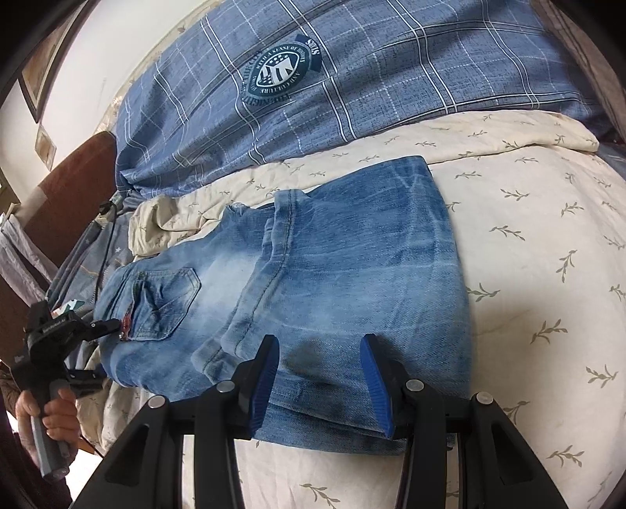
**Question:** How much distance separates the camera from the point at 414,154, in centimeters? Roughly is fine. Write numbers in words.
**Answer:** twenty-three centimetres

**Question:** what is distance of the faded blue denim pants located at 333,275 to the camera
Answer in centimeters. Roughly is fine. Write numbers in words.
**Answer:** sixteen centimetres

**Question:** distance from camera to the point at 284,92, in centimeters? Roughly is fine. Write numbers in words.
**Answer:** thirty centimetres

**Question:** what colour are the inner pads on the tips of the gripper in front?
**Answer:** the pads on the gripper tips are blue.

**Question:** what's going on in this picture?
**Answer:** a gripper is pointed at a folded piece of faded denim on a bed, while a hand at the left holds a second black gripper near the fabric.

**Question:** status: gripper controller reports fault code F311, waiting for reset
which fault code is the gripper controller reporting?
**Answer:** the gripper controller is reporting fault code F311.

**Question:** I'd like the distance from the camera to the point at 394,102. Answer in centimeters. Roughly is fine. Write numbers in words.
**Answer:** twenty-six centimetres

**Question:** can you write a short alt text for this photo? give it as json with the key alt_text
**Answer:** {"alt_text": "folded blue denim lying on a cream leaf-print sheet, with black gripper jaws in front and a hand holding another gripper at the left"}

